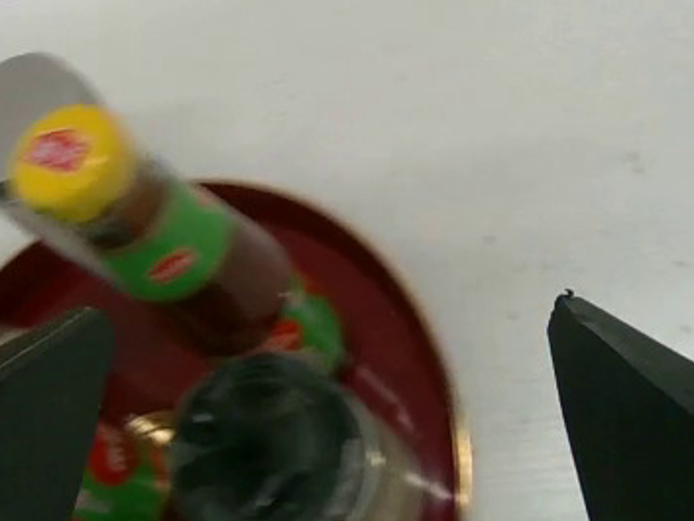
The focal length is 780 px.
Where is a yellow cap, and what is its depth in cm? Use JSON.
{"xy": [71, 166], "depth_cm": 20.3}
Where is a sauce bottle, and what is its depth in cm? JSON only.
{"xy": [291, 478], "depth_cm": 22.8}
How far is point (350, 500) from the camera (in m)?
0.23
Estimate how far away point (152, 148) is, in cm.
46.1
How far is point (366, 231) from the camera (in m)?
0.39
